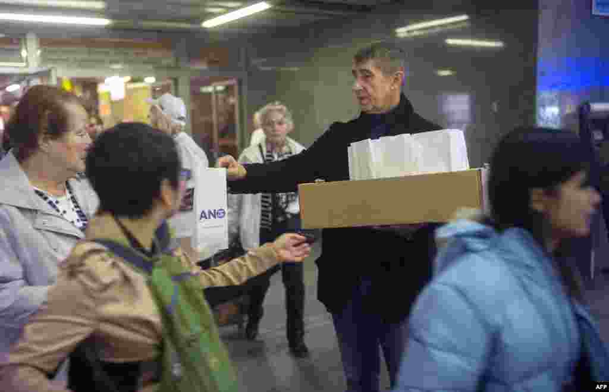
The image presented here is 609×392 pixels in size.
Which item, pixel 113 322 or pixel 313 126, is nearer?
pixel 113 322

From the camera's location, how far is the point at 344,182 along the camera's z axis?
2.68 metres

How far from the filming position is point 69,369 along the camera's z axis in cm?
163

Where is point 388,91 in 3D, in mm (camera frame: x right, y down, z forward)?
(375, -467, 2916)

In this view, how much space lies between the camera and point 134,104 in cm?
1067

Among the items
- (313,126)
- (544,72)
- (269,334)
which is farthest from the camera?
(313,126)

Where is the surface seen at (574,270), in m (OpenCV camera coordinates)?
(0.68, 0.19, 1.64)

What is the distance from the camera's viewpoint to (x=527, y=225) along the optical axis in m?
1.56

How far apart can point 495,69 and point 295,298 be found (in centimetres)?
430

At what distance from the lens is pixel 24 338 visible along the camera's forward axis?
153 cm

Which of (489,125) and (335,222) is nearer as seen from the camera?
(335,222)

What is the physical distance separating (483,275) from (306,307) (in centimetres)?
536

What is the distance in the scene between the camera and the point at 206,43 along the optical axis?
11109mm

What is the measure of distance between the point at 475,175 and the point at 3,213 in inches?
67.9

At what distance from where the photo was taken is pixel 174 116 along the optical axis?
16.9 ft

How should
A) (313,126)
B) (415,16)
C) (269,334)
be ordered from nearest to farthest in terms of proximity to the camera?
(269,334) < (415,16) < (313,126)

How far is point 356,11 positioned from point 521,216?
28.5ft

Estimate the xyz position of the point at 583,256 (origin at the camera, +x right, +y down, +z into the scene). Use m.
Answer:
(3.22, 0.69, 7.50)

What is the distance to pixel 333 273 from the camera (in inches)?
114

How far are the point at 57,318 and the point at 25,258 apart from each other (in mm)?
916

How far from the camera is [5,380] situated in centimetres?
152

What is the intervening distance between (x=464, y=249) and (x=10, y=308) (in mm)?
1572

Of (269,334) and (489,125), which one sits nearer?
(269,334)
